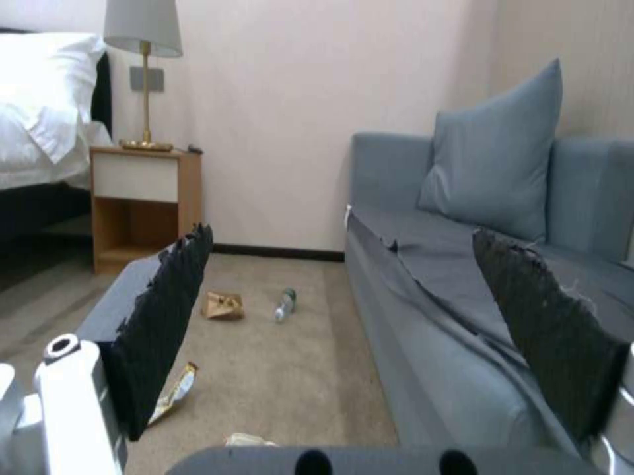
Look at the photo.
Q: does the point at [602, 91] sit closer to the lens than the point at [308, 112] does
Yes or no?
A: yes
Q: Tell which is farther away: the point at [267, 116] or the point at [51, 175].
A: the point at [267, 116]
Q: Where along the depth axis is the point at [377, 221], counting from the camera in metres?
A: 1.20 m
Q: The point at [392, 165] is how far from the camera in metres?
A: 1.70 m
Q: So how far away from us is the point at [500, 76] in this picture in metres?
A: 1.71 m
